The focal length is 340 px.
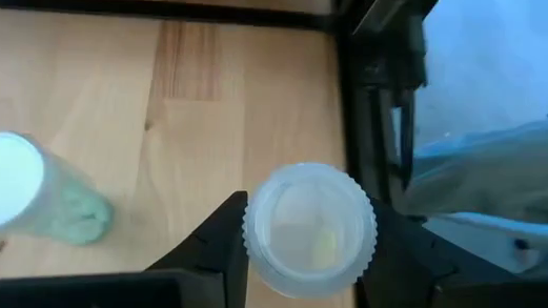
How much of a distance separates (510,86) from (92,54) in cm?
148.5

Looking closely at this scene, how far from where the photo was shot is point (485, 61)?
129.5 centimetres

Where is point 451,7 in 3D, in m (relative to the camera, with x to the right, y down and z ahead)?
(0.724, -0.595, 1.377)

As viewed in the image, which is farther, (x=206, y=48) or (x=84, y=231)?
(x=206, y=48)

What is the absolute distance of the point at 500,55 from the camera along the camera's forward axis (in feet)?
4.330

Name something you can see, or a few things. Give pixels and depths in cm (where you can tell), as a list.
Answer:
- clear medicine bottle (309, 228)
- white-capped bottle (9, 188): 8.6 cm

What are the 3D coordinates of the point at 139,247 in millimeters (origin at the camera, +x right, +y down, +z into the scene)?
(-57, 40, 143)

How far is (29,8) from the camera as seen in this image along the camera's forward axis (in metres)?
0.175

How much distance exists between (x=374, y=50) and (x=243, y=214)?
128mm

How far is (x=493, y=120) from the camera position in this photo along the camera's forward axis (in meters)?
1.198

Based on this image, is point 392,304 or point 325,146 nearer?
point 392,304

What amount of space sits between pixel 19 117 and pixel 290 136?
0.127m

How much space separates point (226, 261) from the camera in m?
0.066

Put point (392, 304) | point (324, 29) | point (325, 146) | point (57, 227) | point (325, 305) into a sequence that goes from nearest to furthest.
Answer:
point (392, 304) → point (57, 227) → point (325, 305) → point (325, 146) → point (324, 29)

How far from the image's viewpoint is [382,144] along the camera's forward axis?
17.0cm

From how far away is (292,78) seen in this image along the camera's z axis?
182 mm

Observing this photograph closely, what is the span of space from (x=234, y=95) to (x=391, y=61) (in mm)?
78

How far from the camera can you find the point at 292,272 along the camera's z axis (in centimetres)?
7.6
